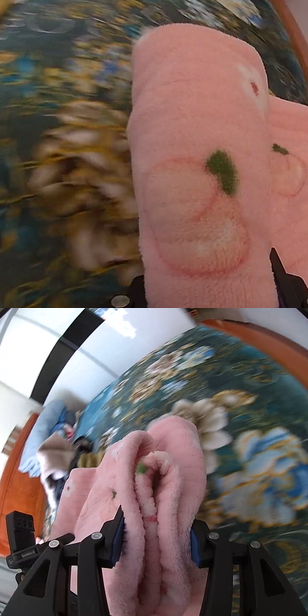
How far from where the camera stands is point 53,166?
0.832 ft

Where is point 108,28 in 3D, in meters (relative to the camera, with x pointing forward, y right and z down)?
(0.359, -0.083, -0.200)

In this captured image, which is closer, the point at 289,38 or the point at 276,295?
the point at 276,295

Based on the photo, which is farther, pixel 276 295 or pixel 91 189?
pixel 91 189

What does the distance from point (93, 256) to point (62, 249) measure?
34 millimetres

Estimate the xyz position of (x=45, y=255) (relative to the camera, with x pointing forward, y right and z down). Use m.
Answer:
(0.215, -0.114, 0.094)

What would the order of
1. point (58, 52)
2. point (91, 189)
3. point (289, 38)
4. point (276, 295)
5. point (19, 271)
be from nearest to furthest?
point (276, 295)
point (19, 271)
point (91, 189)
point (58, 52)
point (289, 38)

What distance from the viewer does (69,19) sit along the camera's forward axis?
33.4 centimetres

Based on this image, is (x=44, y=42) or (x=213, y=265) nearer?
(x=213, y=265)

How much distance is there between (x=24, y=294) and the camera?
0.626ft

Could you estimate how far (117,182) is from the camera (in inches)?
10.89

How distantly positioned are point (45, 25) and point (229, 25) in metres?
0.414

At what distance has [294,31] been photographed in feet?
2.419

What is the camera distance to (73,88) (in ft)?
0.980

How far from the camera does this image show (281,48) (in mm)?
619

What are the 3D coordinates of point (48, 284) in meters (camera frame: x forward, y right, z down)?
(0.205, -0.112, 0.120)

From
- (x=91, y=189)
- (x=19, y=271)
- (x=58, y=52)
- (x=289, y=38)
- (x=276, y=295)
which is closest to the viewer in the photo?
(x=276, y=295)

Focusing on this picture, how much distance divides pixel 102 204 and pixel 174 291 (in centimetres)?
20.0

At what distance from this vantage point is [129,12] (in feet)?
1.287

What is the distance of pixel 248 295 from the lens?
6.5cm

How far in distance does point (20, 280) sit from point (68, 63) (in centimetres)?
26.3

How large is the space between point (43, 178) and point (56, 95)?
0.103 m
